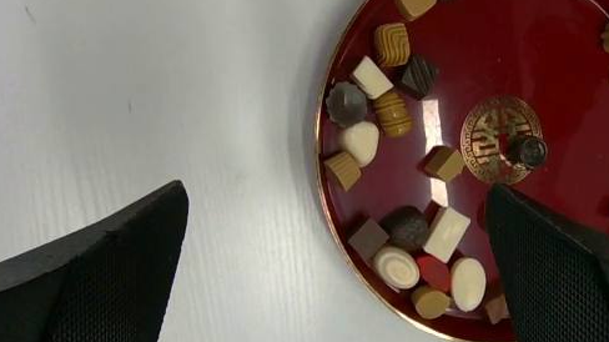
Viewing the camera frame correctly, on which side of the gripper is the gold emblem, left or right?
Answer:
Right.
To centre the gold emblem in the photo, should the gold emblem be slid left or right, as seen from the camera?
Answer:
Left.
